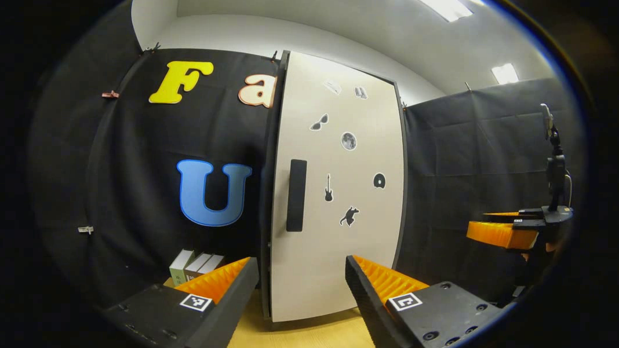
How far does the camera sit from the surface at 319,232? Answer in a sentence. The surface at 319,232 has a depth from the camera of 39.0 cm.
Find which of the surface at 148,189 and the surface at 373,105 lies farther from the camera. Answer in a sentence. For the surface at 148,189 versus the surface at 373,105, the deeper object is the surface at 148,189.
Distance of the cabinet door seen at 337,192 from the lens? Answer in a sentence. The distance between the lens and the cabinet door seen at 337,192 is 41.0 cm.
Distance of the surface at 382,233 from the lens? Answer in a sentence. The surface at 382,233 is at a depth of 43.7 cm.
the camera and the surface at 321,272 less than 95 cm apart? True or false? true
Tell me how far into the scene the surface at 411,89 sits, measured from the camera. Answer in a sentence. The depth of the surface at 411,89 is 156.4 cm.
